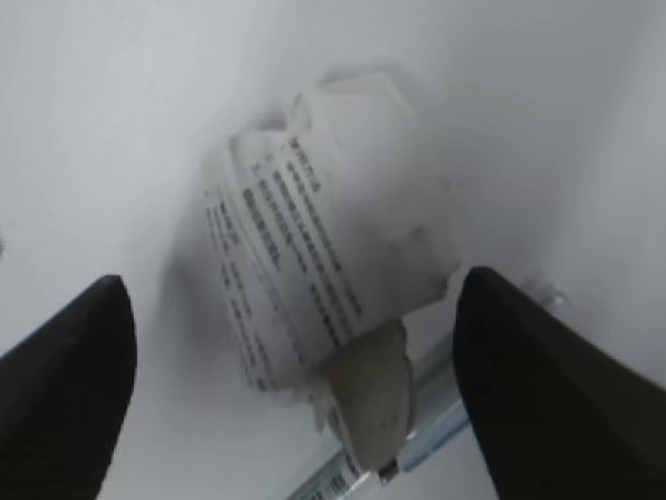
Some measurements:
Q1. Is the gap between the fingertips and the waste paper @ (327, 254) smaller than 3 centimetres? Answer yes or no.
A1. Yes

